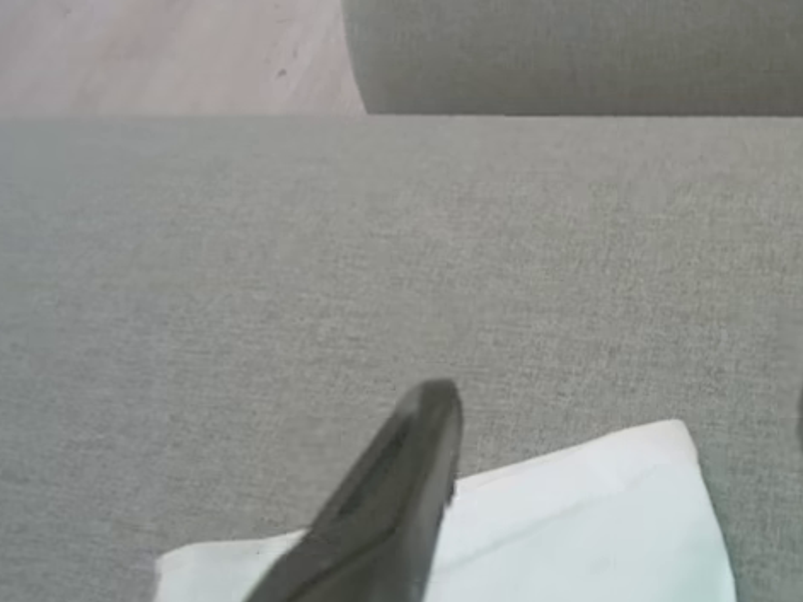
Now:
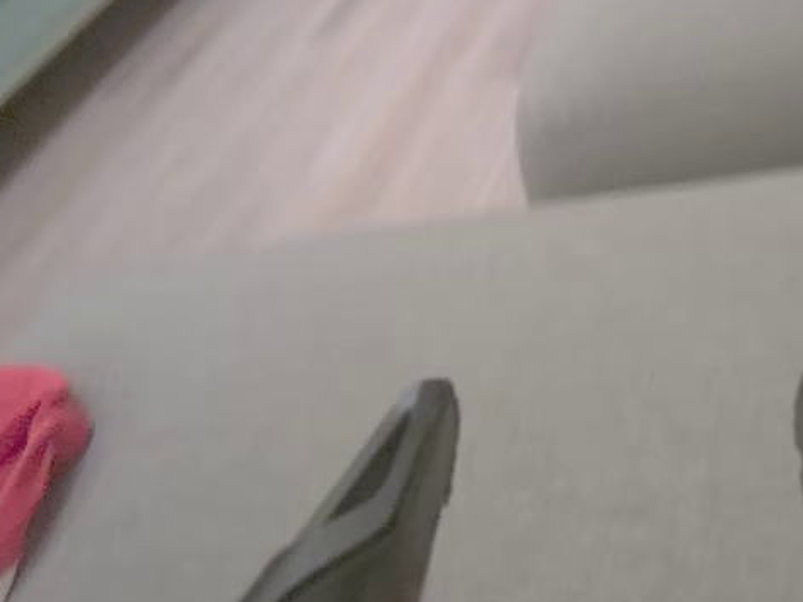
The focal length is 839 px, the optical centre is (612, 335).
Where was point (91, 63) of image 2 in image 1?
out of view
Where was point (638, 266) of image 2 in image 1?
[518, 274]
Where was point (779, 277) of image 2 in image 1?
[752, 333]
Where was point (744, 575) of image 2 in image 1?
out of view
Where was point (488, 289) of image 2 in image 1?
[268, 279]
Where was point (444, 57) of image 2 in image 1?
out of view
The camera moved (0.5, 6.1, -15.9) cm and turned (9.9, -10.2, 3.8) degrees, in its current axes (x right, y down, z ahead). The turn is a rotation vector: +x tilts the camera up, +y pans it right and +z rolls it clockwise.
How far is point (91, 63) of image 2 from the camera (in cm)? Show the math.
Match in image 1: out of view, so can't triangulate
Depth ~ 243.3 cm
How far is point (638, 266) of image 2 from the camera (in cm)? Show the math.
Match in image 1: (518, 274)
Lens distortion: small
With the camera's turn undone = (518, 274) rotated by (-9.9, 10.2, -3.8) degrees = (669, 421)
Parallax in y = 421 - 266 = 155 px
Pixels from centre = 421 - 335 = 86 px
Depth = (focal length * move down - pixels from centre * move ahead) / parallax = (839 * 6.1 - 86 * (-15.9)) / 155 = (5117.9 - (-1367.4)) / 155 = 6485.3 / 155 = 41.8 cm
